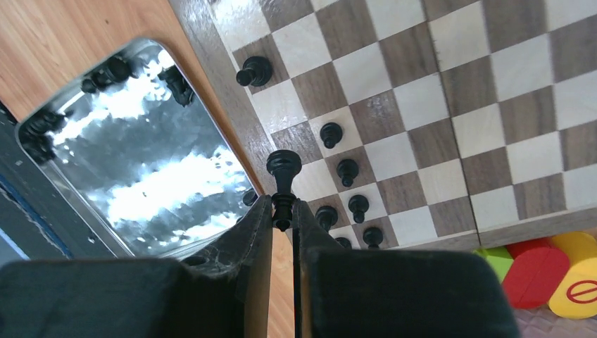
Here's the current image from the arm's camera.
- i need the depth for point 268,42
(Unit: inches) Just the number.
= 7.6
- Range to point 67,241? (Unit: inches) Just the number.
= 13.5
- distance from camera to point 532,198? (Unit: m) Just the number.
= 0.209
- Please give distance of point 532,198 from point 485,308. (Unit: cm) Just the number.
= 23.2
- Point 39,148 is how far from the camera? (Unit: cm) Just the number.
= 28.4
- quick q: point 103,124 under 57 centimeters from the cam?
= Yes
